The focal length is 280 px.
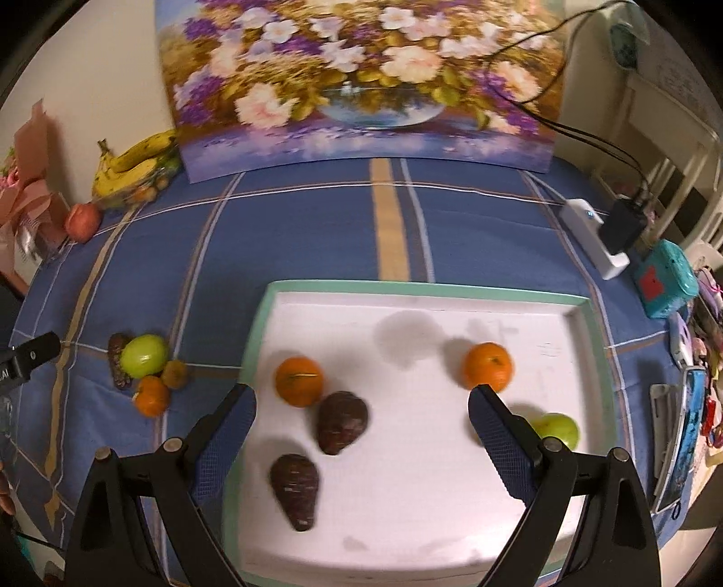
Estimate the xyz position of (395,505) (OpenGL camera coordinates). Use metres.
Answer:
(0.024, -0.133, -0.154)

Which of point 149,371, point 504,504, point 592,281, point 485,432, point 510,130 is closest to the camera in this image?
point 485,432

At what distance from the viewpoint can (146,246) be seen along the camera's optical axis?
28.8cm

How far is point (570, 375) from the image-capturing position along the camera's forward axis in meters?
0.191

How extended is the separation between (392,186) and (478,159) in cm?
16.1

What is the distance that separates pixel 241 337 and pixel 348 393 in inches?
4.40

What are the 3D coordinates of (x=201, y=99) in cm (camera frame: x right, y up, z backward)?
(-22.4, 29.7, -25.7)

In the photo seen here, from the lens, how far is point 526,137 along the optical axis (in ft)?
0.990

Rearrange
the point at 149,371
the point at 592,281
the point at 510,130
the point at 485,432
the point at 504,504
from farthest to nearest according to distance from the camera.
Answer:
1. the point at 510,130
2. the point at 592,281
3. the point at 149,371
4. the point at 504,504
5. the point at 485,432

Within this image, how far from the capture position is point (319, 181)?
1.059 ft

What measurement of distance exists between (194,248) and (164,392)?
0.567 feet

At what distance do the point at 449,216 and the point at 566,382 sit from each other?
20.7cm

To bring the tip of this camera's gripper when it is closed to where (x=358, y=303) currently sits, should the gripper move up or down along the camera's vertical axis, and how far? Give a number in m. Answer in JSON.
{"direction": "up", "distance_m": 0.042}

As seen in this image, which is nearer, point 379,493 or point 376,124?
point 379,493

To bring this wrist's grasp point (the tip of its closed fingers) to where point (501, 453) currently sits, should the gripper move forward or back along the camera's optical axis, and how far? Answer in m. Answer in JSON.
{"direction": "back", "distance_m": 0.054}

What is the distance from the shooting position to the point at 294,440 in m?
0.179

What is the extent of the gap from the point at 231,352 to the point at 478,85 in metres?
0.435

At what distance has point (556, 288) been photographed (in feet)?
0.765

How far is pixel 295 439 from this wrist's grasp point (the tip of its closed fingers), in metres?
0.089

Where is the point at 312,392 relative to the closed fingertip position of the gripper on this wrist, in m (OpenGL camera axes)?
(-0.032, -0.018, -0.046)

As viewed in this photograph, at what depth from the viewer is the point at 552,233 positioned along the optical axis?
0.906 ft

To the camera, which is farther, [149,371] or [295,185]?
[295,185]

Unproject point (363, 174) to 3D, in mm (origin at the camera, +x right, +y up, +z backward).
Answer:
(4, 173, -326)

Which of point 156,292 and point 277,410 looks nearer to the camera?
point 277,410

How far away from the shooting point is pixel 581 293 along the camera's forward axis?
0.745ft

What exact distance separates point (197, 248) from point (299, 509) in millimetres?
284

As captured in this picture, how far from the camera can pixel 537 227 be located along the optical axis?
0.280 meters
